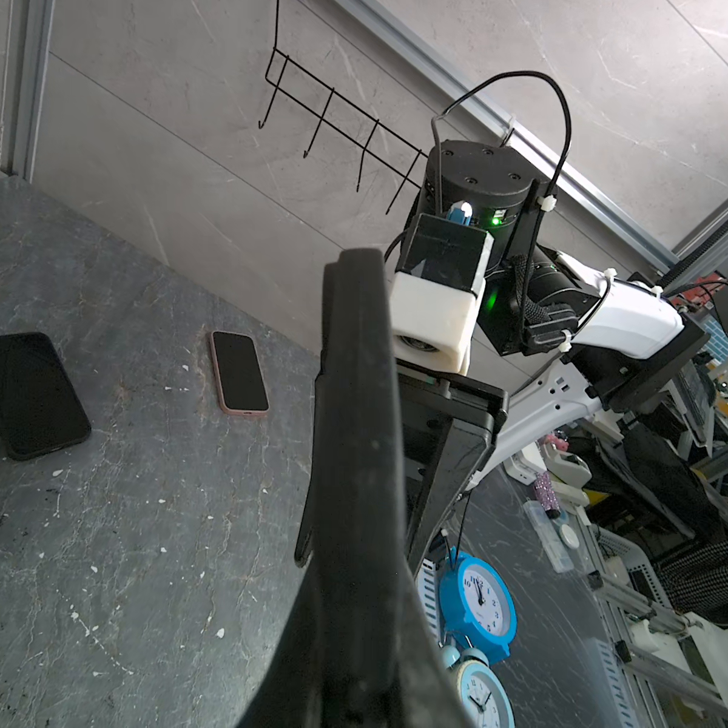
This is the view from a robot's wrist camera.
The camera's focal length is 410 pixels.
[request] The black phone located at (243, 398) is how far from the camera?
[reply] 61.2 cm
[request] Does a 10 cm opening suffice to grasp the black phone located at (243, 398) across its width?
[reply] Yes
